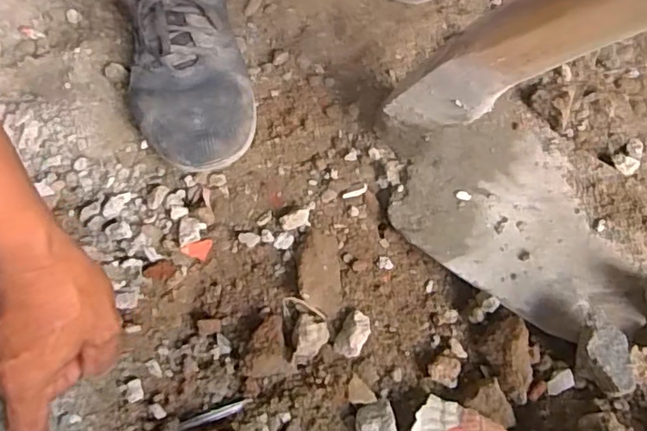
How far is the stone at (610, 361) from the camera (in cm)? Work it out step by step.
Endpoints: (609, 326), (609, 397)
Physical size ≈ 5.2 cm
Size in the image = 397 - 326 = 71 px
Focal length ≈ 590 px
Distance = focal length · physical size / size in the image = 590 · 5.2 / 71 = 43.2 cm
